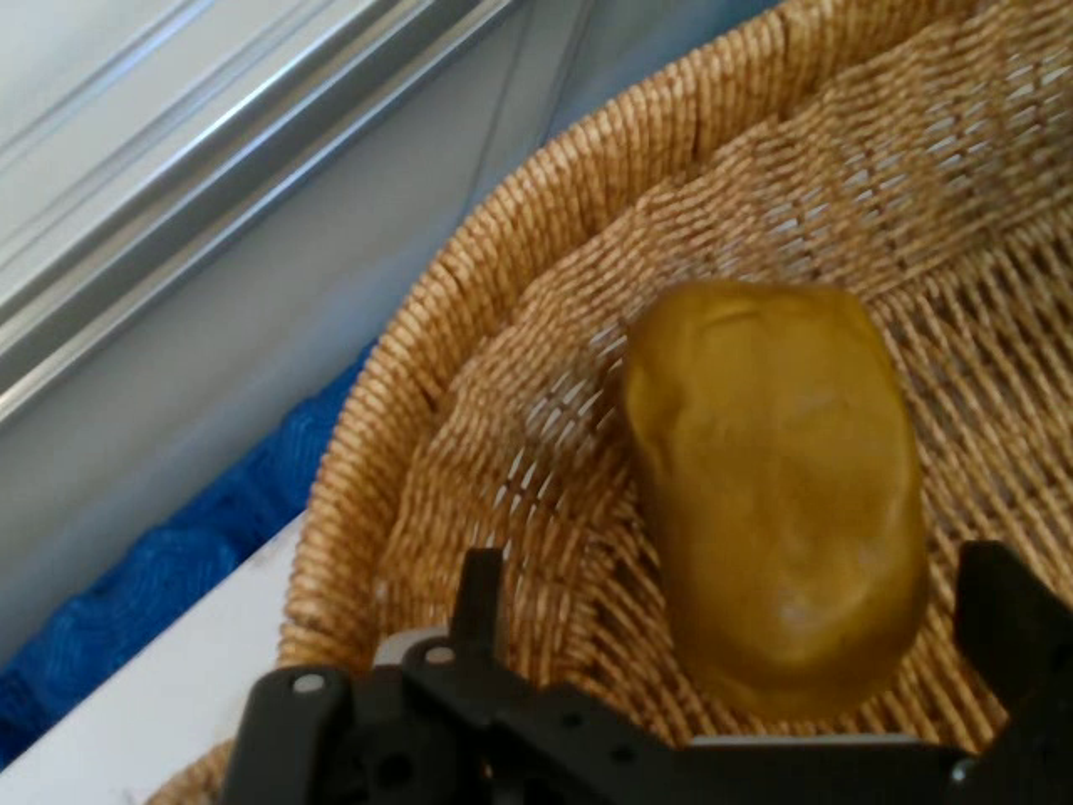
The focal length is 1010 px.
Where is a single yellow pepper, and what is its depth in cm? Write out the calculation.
Position in the image: (775, 522)
Edge pixels: (741, 282), (827, 718)
Apparent span = sqrt((827 - 741)^2 + (718 - 282)^2) = 444 px
Physical span: about 8.3 cm
Distance from the camera = focal length * physical span / apparent span = 1010 * 8.3 / 444 = 18.9 cm
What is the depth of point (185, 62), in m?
0.334
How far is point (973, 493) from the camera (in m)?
0.230
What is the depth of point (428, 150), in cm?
47.2
